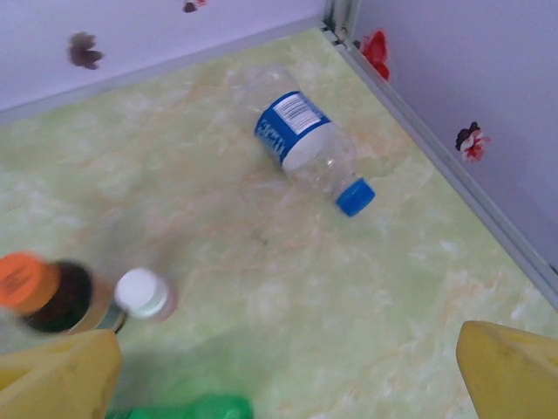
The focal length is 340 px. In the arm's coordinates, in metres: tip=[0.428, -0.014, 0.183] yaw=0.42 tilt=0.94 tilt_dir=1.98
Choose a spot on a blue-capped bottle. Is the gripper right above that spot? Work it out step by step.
Blue-capped bottle: at (305, 148)
Spot straight below the gripper: (283, 376)
Gap right in the image: about 0.021 m
Gap up in the image: about 0.164 m
Image right, in the arm's axes = (cos(yaw), sin(yaw)) = (cos(0.42), sin(0.42)) = (0.913, 0.408)
Image up, in the arm's axes = (-sin(yaw), cos(yaw)) = (-0.408, 0.913)
Move = gap right * image right + gap up * image up = 0.021 * (0.913, 0.408) + 0.164 * (-0.408, 0.913) = (-0.048, 0.158) m
Target = tip + move = (0.428, -0.014) + (-0.048, 0.158) = (0.380, 0.144) m
Length of the move = sqrt((-0.048)^2 + 0.158^2) = 0.165 m
Lined up (within 0.02 m)? 0.165 >= 0.02, so no
